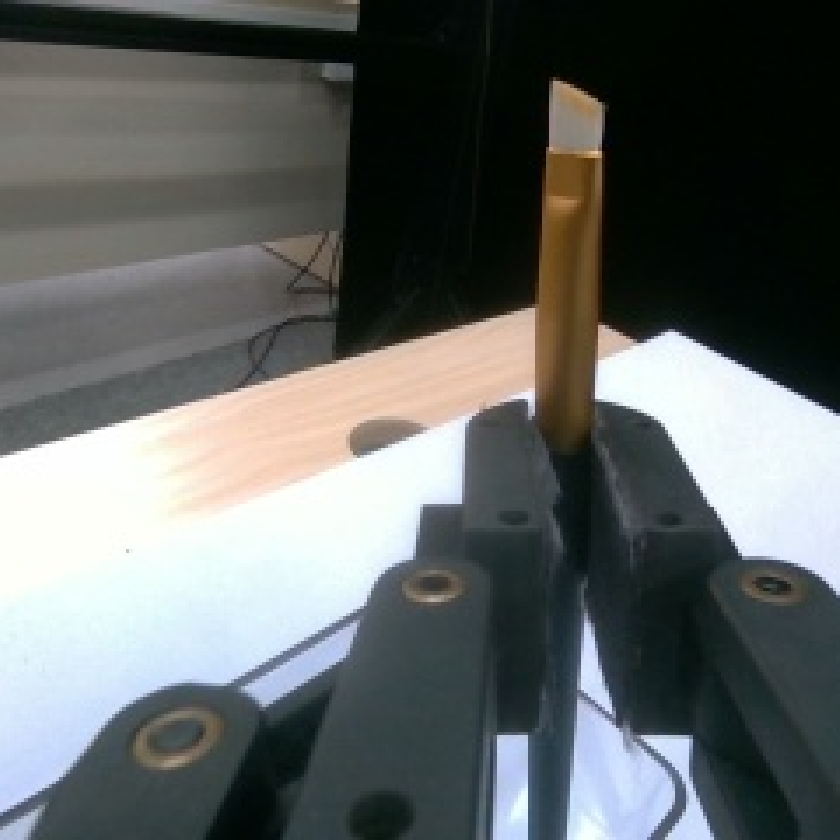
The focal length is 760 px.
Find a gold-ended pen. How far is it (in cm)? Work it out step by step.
Position in the image: (575, 113)
Edge pixels: (565, 453), (572, 85)
Size in the image = sqrt((572 - 565)^2 + (453 - 85)^2) = 368 px
Physical size: about 4.6 cm
Distance from the camera = focal length * physical size / size in the image = 760 * 4.6 / 368 = 9.5 cm
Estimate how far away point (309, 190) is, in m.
1.734
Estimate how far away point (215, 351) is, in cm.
178.3
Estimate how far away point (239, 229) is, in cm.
163.0
